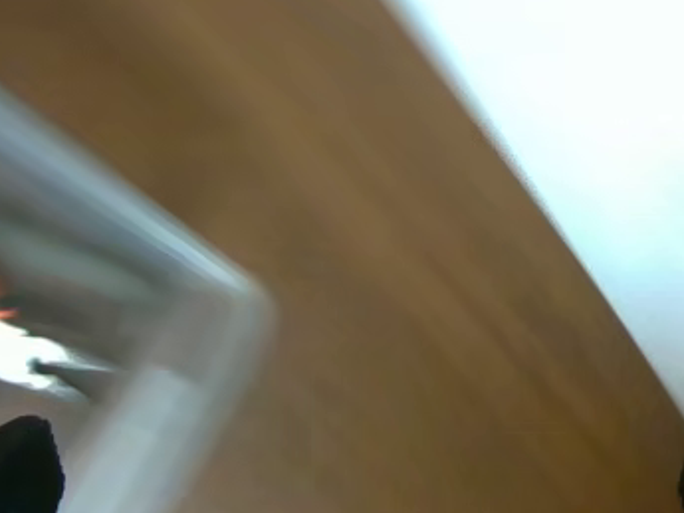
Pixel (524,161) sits 49.7 centimeters from the camera.
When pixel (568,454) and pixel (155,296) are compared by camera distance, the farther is pixel (568,454).
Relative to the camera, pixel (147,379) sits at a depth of 37.2 centimeters.
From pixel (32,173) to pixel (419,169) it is 25.3 centimeters.
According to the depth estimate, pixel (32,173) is 34.2 centimeters from the camera.
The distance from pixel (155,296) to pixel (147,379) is 4.7 centimeters.
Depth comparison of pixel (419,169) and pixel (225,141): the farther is pixel (419,169).
